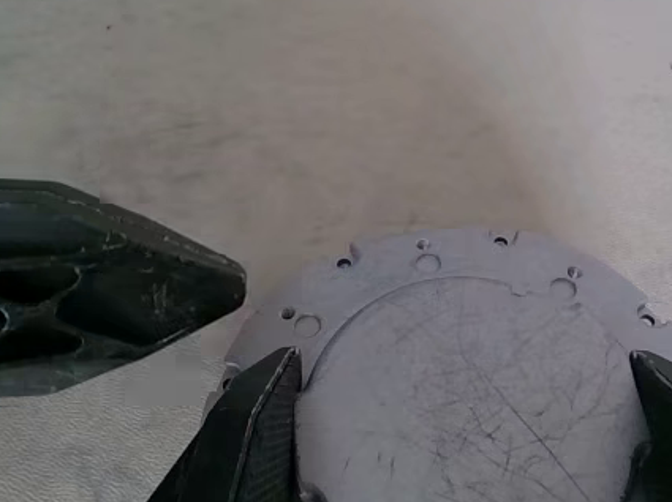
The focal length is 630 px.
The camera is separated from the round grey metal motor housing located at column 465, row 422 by 0.092 m.
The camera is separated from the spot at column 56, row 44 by 0.231 m.
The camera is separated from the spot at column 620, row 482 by 0.084 m.
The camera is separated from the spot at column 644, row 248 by 0.162 m.
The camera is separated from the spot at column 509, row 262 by 0.116 m.
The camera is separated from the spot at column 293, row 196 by 0.181 m.
